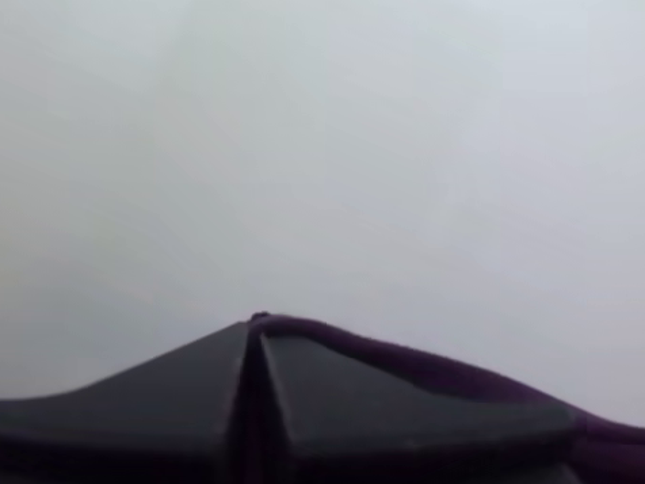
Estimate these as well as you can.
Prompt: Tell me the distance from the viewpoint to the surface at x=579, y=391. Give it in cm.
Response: ~59.0 cm

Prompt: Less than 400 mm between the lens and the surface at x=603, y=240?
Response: nope

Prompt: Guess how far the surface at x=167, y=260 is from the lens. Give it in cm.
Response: ~47.6 cm

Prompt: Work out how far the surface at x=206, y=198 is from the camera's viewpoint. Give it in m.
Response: ~0.470 m

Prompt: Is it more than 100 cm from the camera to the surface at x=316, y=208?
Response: nope

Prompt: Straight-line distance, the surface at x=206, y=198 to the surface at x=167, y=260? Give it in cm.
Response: ~8.0 cm

